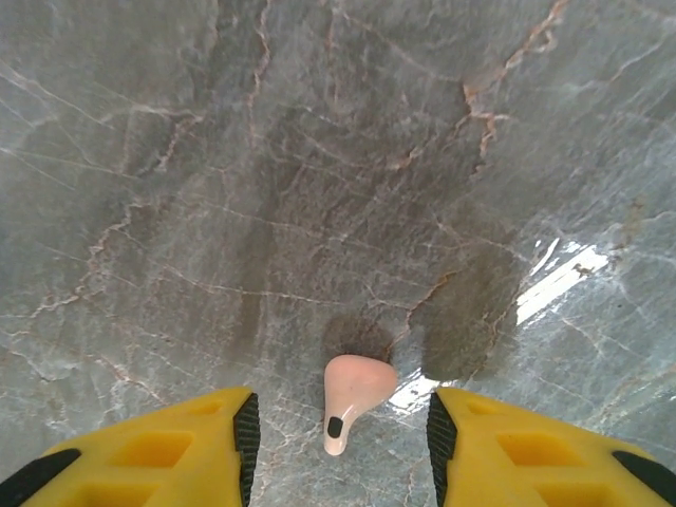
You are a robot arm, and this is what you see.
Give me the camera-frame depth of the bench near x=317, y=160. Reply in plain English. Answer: Maybe 0.082 meters.
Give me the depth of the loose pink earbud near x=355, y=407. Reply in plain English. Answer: Maybe 0.090 meters.
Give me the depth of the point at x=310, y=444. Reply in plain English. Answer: Maybe 0.113 meters.
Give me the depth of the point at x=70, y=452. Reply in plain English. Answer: Maybe 0.063 meters.
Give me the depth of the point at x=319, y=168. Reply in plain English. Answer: Maybe 0.083 meters.
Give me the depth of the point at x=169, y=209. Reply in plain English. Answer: Maybe 0.090 meters.
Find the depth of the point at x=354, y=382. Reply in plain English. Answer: I'd say 0.089 meters.
